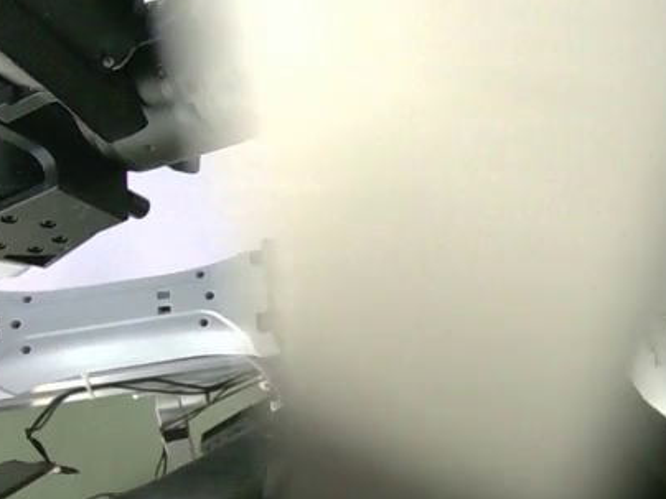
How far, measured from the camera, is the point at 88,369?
1.706 feet

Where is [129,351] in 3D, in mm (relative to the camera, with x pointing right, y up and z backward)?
(-134, -70, -513)

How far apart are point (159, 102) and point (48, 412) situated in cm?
74.3

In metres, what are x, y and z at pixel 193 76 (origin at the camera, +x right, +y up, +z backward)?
(-0.047, 0.061, -0.269)

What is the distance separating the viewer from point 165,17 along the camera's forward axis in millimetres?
270

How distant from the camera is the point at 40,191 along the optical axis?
0.970ft

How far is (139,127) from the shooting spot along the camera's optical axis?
283 mm

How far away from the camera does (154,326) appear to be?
505 mm

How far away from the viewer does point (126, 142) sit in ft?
0.952

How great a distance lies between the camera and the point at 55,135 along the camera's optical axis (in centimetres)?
29.0

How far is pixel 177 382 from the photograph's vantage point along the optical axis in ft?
2.947

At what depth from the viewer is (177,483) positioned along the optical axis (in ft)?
0.286

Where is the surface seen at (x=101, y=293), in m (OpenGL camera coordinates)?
(-0.152, -0.031, -0.515)
